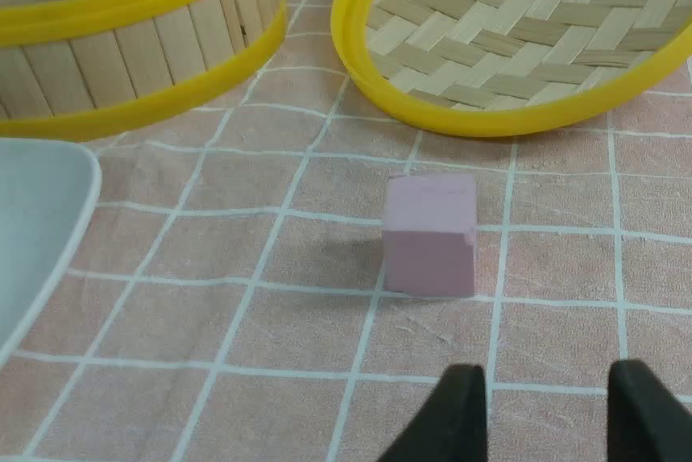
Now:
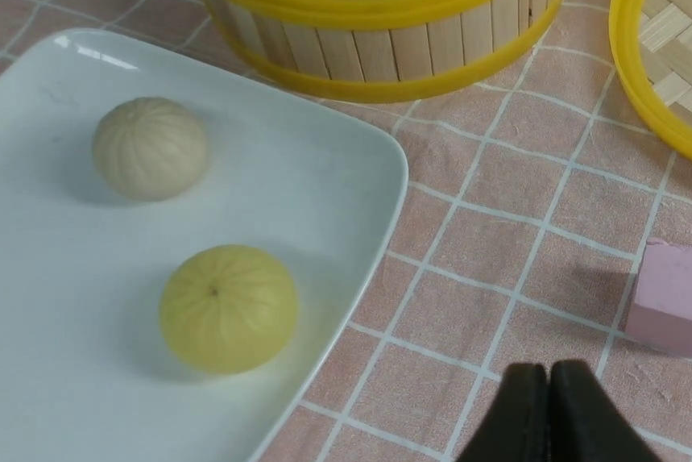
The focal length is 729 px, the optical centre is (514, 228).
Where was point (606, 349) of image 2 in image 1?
[371, 311]
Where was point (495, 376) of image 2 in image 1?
[236, 369]
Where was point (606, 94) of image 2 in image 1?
[342, 97]
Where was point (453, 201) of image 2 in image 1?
[170, 212]
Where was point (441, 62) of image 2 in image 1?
[142, 80]
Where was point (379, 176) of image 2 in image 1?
[68, 189]
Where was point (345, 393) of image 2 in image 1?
[28, 432]
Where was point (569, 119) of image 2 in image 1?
[304, 121]
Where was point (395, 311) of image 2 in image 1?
[98, 330]
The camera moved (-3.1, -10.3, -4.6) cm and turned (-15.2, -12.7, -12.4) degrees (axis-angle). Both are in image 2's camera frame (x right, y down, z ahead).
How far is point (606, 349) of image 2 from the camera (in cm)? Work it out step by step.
In image 1: (371, 311)
Lens distortion: small
With the camera's turn undone = (371, 311) rotated by (15.2, 12.7, 12.4) degrees = (540, 102)
Parallax in y = 102 - 349 = -247 px
Pixels from centre = 102 - 228 = -126 px
Depth = (focal length * move down - pixels from centre * move ahead) / parallax = (729 * (-10.3) - (-126) * (-4.6)) / (-247) = (-7508.7 - 579.6) / (-247) = -8088.3 / (-247) = 32.7 cm
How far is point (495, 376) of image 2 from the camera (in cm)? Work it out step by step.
In image 1: (236, 369)
Lens distortion: small
With the camera's turn undone = (236, 369) rotated by (15.2, 12.7, 12.4) degrees = (408, 130)
Parallax in y = 130 - 376 = -246 px
Pixels from centre = 130 - 228 = -98 px
Depth = (focal length * move down - pixels from centre * move ahead) / parallax = (729 * (-10.3) - (-98) * (-4.6)) / (-246) = (-7508.7 - 450.8) / (-246) = -7959.5 / (-246) = 32.4 cm
